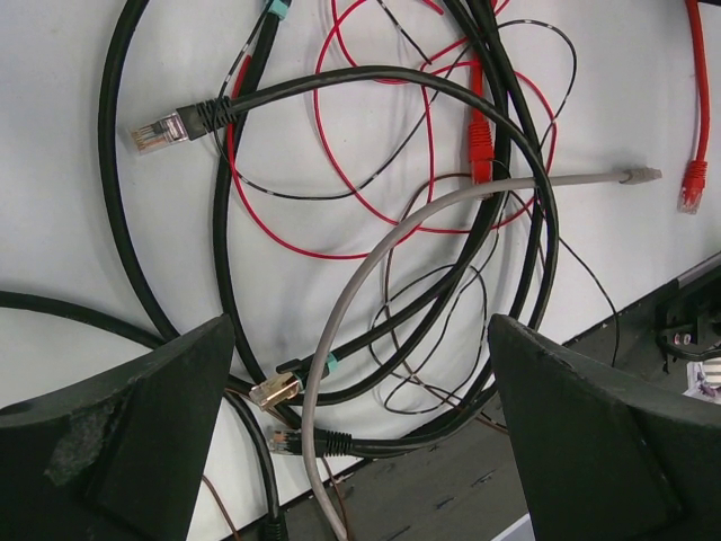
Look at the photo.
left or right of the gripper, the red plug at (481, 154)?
Right.
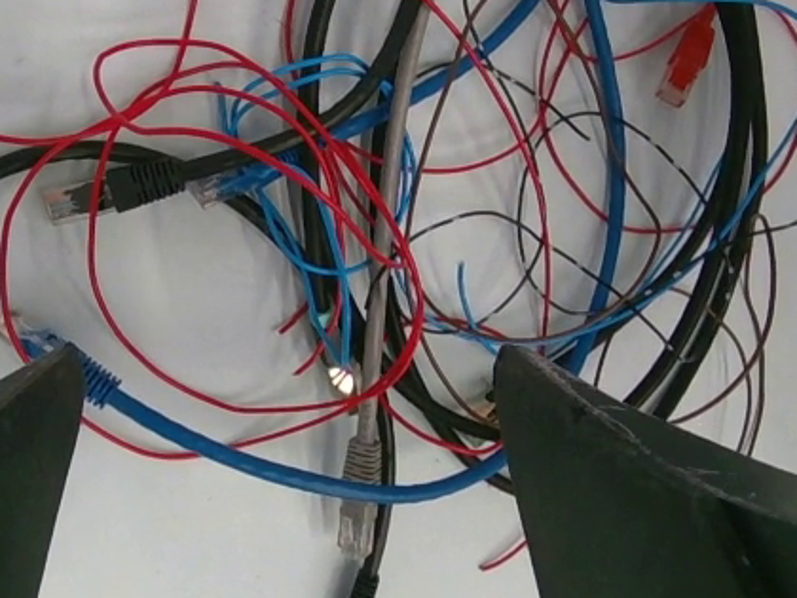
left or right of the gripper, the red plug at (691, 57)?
Right.
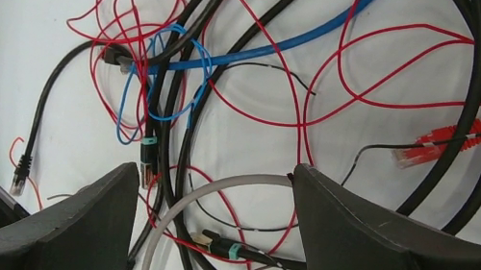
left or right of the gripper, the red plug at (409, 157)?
Right.
